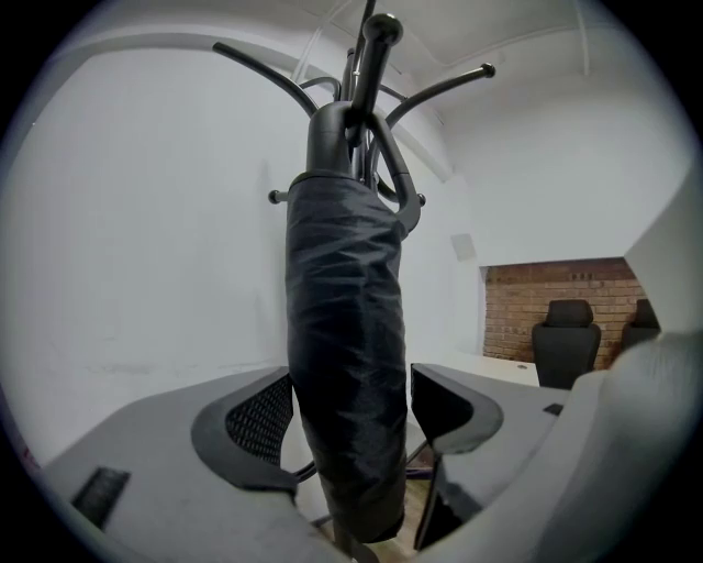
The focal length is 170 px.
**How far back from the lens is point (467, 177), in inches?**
48.4 inches

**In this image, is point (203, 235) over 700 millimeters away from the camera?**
no

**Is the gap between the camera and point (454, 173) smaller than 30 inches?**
no

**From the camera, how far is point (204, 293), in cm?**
29.9 centimeters

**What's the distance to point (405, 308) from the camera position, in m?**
0.746 meters

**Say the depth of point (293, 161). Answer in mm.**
436 millimeters

